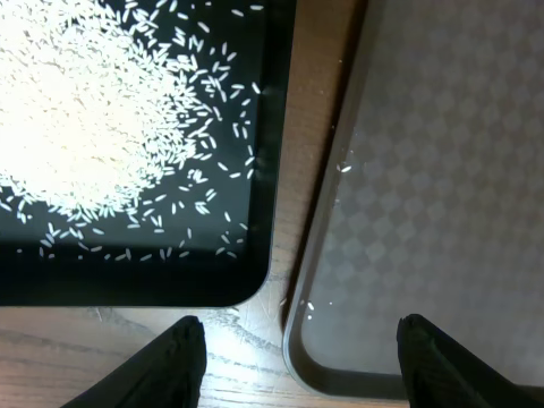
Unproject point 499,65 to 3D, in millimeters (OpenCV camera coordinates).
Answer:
(147, -90, 227)

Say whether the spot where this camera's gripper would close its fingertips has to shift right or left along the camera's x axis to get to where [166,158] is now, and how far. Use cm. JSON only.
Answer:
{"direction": "left", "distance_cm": 6.6}

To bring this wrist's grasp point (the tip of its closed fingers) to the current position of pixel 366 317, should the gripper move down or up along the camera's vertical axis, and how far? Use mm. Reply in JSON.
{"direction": "down", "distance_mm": 47}

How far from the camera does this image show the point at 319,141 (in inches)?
8.86

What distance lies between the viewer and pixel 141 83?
20.4 cm

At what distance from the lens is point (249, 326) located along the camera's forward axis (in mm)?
247

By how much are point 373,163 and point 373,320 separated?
11.2 centimetres

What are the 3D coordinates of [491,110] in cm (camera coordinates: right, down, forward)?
(14.5, -6.2, 23.3)

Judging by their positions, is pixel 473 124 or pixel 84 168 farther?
pixel 473 124

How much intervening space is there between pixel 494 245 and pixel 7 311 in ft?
1.05

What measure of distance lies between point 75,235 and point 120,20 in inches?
4.73

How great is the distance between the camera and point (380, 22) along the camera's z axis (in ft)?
0.69

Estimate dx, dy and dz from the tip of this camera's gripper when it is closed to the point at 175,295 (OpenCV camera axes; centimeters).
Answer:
(-5.8, 1.6, 10.9)

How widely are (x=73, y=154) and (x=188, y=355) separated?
0.16 m

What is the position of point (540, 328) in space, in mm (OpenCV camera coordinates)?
(215, 100, 278)

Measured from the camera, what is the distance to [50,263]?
0.22 meters

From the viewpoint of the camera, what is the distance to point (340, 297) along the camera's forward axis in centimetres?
24.9

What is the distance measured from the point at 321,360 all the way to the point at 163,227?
143 mm

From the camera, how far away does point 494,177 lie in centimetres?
24.4

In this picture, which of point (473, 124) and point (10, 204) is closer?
point (10, 204)

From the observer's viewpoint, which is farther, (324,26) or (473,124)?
(473,124)

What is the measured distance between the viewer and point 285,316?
249 millimetres

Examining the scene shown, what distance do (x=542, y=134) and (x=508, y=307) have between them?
13.2cm

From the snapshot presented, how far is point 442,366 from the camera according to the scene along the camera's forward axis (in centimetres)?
6.6

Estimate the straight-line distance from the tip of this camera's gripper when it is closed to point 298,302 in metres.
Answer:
0.15
